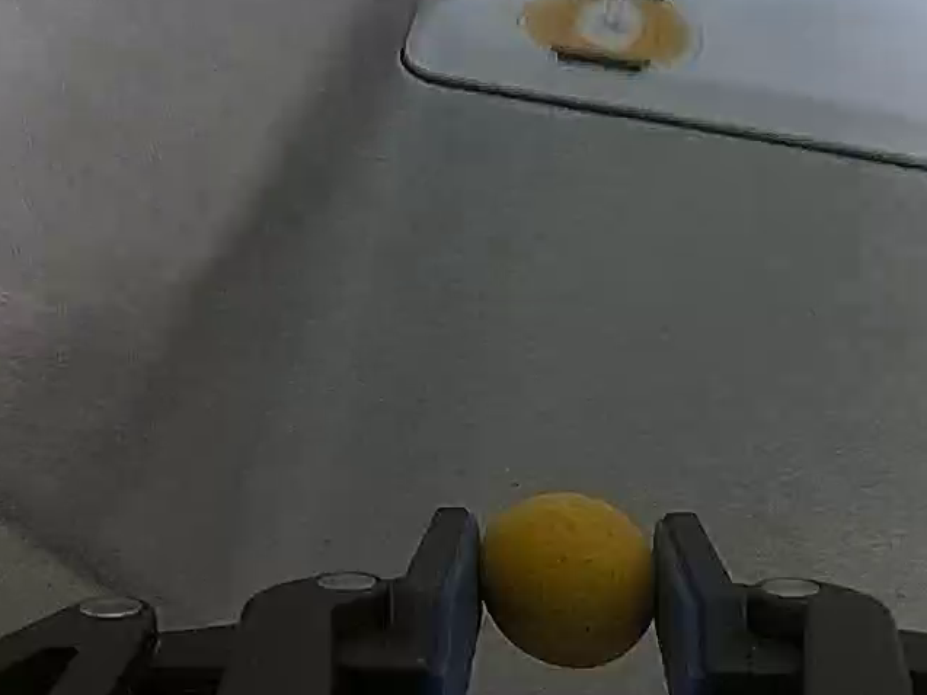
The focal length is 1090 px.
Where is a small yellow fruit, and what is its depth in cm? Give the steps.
Pixel: (568, 566)
Opposite edges: (566, 493), (566, 666)
Size in the image = 666 - 493 = 173 px
Physical size: about 2.2 cm
Distance = focal length * physical size / size in the image = 1090 * 2.2 / 173 = 13.9 cm
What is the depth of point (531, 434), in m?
0.300
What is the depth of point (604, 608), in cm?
12.9
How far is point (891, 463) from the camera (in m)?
0.301
